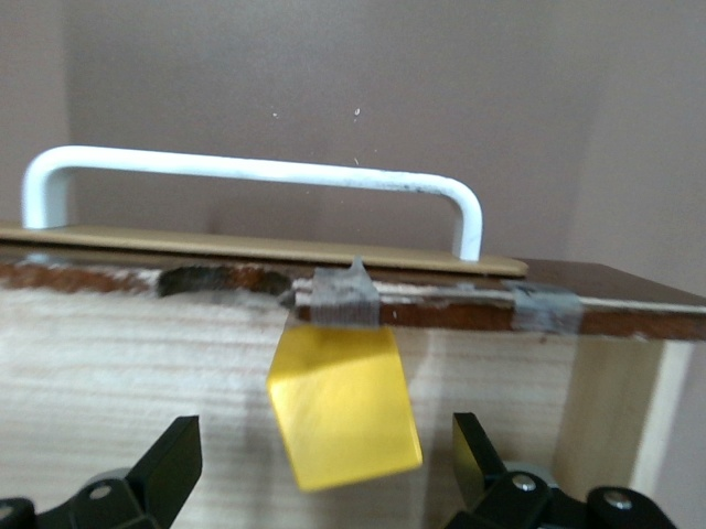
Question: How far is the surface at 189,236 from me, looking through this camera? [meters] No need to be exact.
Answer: roughly 0.16 meters

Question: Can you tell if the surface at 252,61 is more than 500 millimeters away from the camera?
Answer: no

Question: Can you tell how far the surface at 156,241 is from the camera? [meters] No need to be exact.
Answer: roughly 0.14 meters

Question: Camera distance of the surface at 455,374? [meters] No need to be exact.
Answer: roughly 0.20 meters

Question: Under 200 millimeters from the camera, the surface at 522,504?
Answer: yes

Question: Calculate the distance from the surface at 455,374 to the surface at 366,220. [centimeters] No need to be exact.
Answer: roughly 14 centimeters

